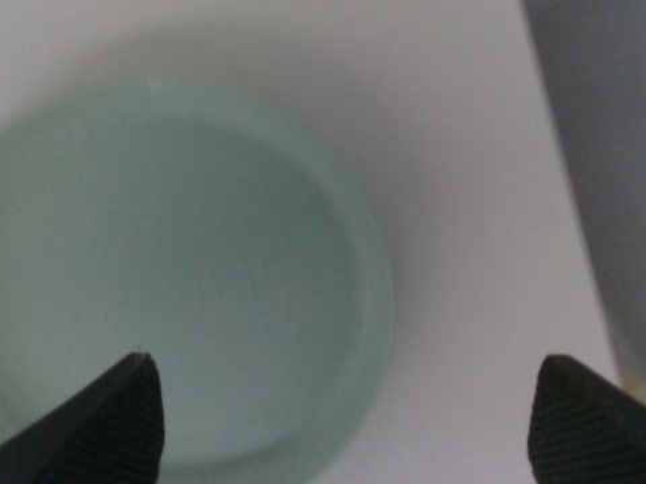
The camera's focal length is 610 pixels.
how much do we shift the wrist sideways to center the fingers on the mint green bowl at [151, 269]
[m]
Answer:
About 0.075 meters left.
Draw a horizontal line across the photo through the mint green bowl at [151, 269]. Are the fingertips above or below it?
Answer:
The fingertips appear below the mint green bowl at [151, 269] in the photo.
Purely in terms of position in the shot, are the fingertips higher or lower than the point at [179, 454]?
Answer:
In the shot, the fingertips appear higher than the point at [179, 454].
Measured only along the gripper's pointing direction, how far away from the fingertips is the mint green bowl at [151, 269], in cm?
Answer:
I'd say 13.5 centimeters.
